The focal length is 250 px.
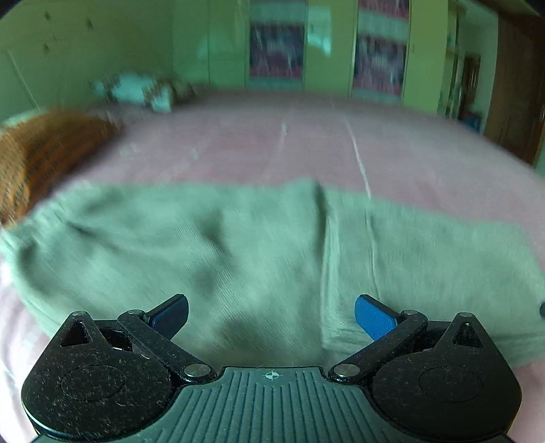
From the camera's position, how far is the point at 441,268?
19.4 centimetres

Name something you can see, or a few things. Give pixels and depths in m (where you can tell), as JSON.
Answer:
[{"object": "green pants", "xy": [238, 252], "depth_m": 0.208}, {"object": "dark wooden door", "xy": [514, 89]}, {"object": "wide bed", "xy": [307, 142], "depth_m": 0.466}]

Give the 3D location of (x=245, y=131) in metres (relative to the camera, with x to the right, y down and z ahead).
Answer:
(-0.055, -0.223, 0.513)

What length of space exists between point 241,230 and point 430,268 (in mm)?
175

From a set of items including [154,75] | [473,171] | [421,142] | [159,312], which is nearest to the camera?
[159,312]

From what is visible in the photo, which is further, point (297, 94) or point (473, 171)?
point (297, 94)

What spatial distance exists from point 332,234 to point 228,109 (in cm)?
62.8

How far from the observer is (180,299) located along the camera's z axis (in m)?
0.12

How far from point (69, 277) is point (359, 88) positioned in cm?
195.2

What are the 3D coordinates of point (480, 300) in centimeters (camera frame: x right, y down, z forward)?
(17.8, 5.5, 15.8)

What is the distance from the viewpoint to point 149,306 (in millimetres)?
155

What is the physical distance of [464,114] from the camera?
3765mm

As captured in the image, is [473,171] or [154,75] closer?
[473,171]

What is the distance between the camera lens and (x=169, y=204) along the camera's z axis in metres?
0.25

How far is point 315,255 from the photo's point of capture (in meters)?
0.21

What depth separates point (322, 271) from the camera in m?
0.20

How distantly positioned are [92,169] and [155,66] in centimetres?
131.3

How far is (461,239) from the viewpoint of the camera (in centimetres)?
22.8
